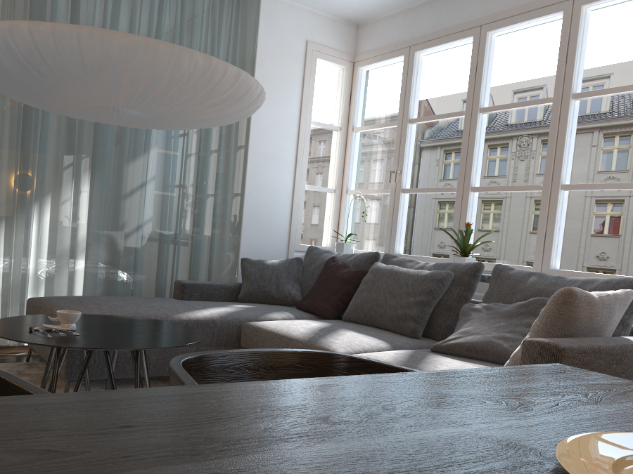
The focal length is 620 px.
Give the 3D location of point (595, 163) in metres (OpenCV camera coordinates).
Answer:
(25.76, -6.77, 58.19)

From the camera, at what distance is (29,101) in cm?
309

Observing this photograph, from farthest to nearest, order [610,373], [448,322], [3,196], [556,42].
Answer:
[556,42]
[3,196]
[448,322]
[610,373]

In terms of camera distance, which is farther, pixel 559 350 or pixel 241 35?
pixel 241 35

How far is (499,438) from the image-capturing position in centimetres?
75

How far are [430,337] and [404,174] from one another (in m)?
19.7

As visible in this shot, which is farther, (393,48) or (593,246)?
(593,246)

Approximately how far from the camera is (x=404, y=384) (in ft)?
3.34

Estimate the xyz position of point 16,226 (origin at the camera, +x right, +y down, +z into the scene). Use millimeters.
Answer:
(-1910, -64, 3983)

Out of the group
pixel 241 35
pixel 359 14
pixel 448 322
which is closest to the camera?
pixel 448 322

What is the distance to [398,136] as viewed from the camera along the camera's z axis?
4921 millimetres

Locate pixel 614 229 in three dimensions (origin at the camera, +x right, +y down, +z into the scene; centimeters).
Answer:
(2694, -67, 5646)

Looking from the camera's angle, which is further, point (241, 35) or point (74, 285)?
point (241, 35)

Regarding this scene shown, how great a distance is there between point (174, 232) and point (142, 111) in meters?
1.69

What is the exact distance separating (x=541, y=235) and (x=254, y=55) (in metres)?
2.57

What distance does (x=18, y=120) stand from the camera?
398cm

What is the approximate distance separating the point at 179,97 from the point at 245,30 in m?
2.27

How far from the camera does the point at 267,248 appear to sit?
5.06m

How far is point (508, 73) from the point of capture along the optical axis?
28.3 meters

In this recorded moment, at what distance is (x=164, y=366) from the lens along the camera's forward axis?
337 centimetres

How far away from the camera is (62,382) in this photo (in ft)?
11.1

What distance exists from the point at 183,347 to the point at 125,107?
1.33 m

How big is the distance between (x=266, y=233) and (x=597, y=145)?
5983 centimetres
